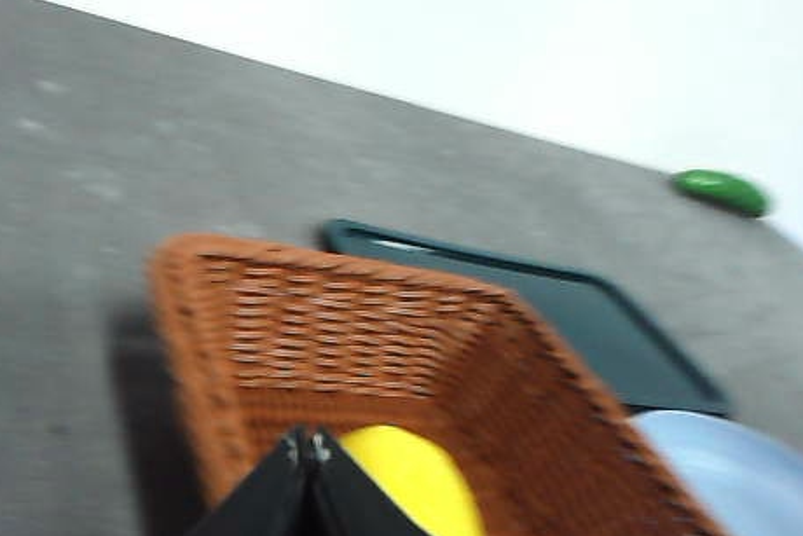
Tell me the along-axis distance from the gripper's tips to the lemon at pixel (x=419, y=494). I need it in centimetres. Along the gripper's pointing direction, the lemon at pixel (x=419, y=494) lies ahead of the fingertips by 8.5 centimetres.
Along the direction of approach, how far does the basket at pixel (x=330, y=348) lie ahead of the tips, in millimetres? In the gripper's forward direction, the gap from the tips to the basket at pixel (x=330, y=348) measures 209 millimetres.
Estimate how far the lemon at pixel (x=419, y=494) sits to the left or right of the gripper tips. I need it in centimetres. The left/right displacement of the lemon at pixel (x=419, y=494) relative to the tool tip is 3.3 centimetres right.
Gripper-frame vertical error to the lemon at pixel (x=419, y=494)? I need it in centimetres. For the arm to point straight at the lemon at pixel (x=419, y=494), its up/down shift in the tool frame is 6.7 centimetres down.
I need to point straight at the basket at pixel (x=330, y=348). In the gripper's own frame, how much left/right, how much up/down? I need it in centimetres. The alignment correction needed for the basket at pixel (x=330, y=348) in the tool frame is 1.0 centimetres right and 7.5 centimetres down.
